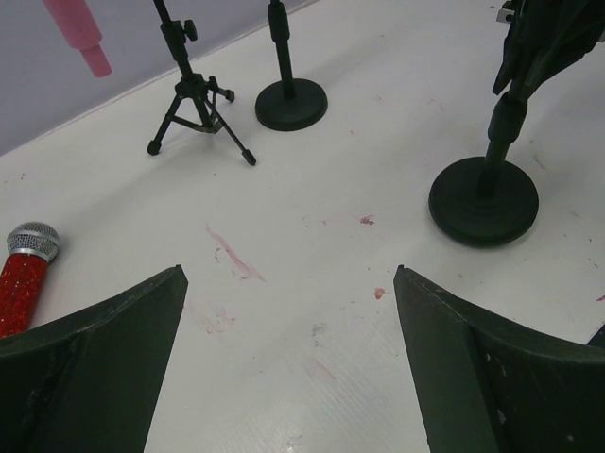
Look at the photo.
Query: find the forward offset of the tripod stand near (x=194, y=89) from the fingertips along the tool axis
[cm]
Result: 35.7cm
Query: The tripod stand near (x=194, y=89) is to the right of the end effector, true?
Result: No
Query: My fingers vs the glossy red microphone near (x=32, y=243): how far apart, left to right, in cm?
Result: 30.1cm to the left
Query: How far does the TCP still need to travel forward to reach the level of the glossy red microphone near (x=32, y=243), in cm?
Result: 17.4cm
